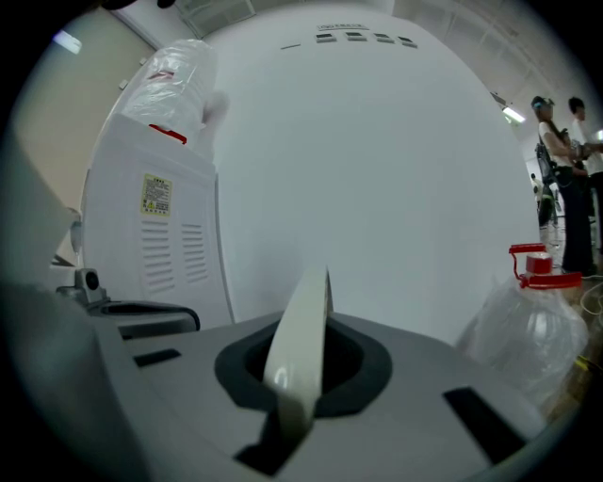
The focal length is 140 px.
[request] How far does pixel column 236, row 264 lie from the point of view of this shot (inches)?
[reply] 12.9
[request] So is pixel column 268, row 216 further from the camera than 10 inches, would you say? Write 1 for yes and 0 for no.
[reply] 1
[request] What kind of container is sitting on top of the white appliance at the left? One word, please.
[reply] Bottle
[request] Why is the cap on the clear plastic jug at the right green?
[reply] It's red, not green.
[request] Is pixel column 396, row 301 farther from the camera than the spot near column 303, row 342, or is it the other way around?
[reply] pixel column 396, row 301
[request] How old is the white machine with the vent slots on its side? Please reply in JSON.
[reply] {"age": null, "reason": "The photo can't show how old the machine is."}
[request] distance from camera to pixel column 224, row 242 (inches)?
[reply] 13.1
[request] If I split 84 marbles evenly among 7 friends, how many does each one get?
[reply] Each friend gets 12 marbles.
